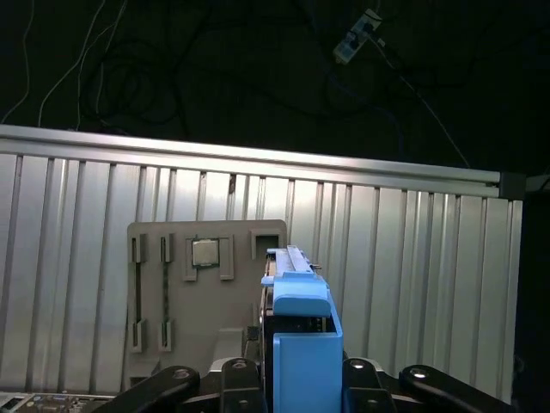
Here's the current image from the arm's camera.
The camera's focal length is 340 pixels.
Report the depth value at point 491,255. Round it. Reply in plain English. -> Point 491,255 lies at roughly 48 cm from the camera.
How far away does the disk @ 301,323 sit from the point where this was shot? Round it. Reply in plain English. -> The depth at the disk @ 301,323 is 11 cm.
Point 233,382 and point 239,305: which one is nearer to the camera? Reply in plain English. -> Depth-wise, of point 233,382 and point 239,305, the nearer is point 233,382.
what's the real distance point 233,382 to point 274,230
Round it. Reply in plain English. -> The actual distance between point 233,382 and point 274,230 is close to 33 cm.
Which is the closer of the two, point 274,230 or point 339,128? Reply in plain English. -> Between point 274,230 and point 339,128, the one closer to the camera is point 274,230.
Which object, point 355,363 or point 527,262, has more distance to the camera? Reply in plain English. -> Of point 355,363 and point 527,262, the one sitting further away is point 527,262.
Measure point 491,255 to the disk @ 301,323, straight line. Round it. Reply in plain English. -> Straight-line distance, point 491,255 to the disk @ 301,323: 48 cm.
